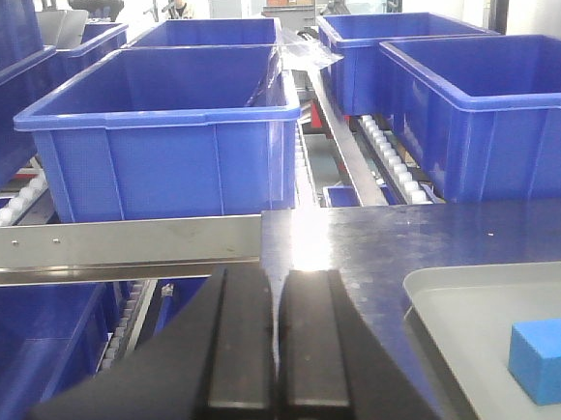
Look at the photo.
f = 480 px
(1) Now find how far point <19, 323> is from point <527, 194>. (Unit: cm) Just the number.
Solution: 116.1
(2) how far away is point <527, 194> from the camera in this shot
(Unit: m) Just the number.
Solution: 0.654
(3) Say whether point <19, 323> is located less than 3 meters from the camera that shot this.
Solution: Yes
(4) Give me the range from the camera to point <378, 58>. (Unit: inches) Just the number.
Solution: 40.0
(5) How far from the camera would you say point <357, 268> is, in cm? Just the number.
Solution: 47.9
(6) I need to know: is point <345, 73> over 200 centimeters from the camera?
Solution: No
